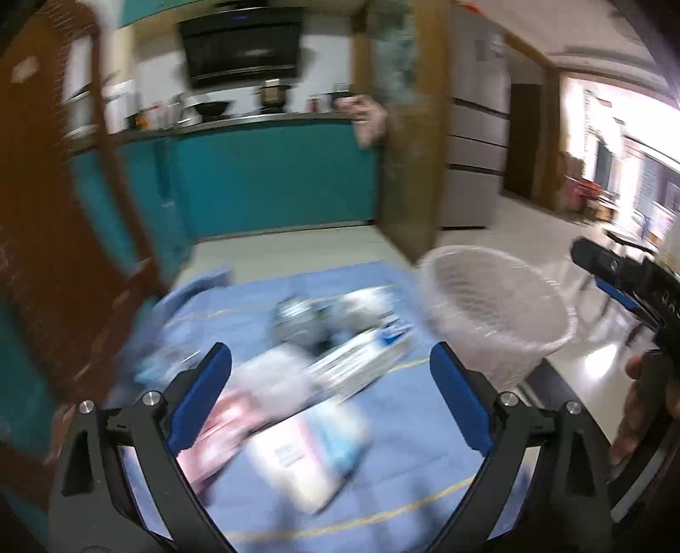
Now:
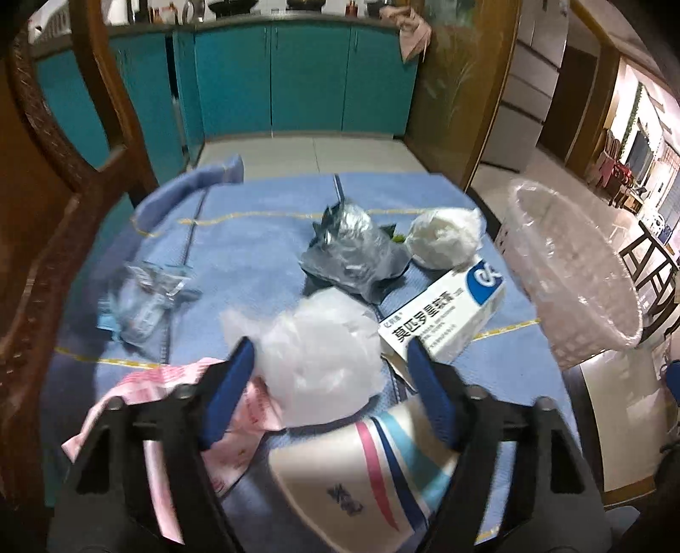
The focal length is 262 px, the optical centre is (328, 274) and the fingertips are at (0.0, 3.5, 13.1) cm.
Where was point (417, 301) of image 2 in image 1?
[338, 351]
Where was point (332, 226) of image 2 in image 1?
[278, 314]
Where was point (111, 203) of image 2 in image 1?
[142, 301]
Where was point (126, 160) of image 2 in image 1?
[149, 270]
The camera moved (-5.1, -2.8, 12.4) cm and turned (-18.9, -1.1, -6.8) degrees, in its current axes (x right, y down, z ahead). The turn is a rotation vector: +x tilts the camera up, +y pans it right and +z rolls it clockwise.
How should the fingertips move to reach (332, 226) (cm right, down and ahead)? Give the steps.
Match in image 1: (278, 314)
Lens distortion: small
Without the rotation = (278, 314) rotated by (18.9, 1.1, 6.8) degrees = (284, 221)
Disparity in x = 284 - 332 = -48 px
Pixels from centre = 284 - 328 = -44 px
Depth = (focal length * move right - pixels from centre * move ahead) / disparity = (262 * (-5.1) - (-44) * 12.4) / (-48) = (-1336.2 - (-545.6)) / (-48) = -790.6 / (-48) = 16.5 cm
Right of the camera = (x - centre x) * depth / focal length = (332 - 328) * 16.5 / 262 = 0.3 cm
Down from the camera = (y - centre y) * depth / focal length = (226 - 274) * 16.5 / 262 = -3.0 cm
Offset = (right, down, depth) - fingertips = (0.3, -3.0, 16.5) - (0.0, 3.5, 13.1) = (0.3, -6.5, 3.4) cm
Would closing now pinch that exact spot? no
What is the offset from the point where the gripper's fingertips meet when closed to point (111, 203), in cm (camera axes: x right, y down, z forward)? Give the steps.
Match in image 1: (142, 301)
Lens distortion: too large to triangulate
Estimated depth ≈ 17.6 cm
Right of the camera ≈ -20.4 cm
Down from the camera ≈ -6.7 cm
Offset = (right, down, depth) - fingertips = (-20.4, -6.7, 17.6) - (0.0, 3.5, 13.1) = (-20.4, -10.2, 4.5) cm
Would closing now pinch that exact spot? no
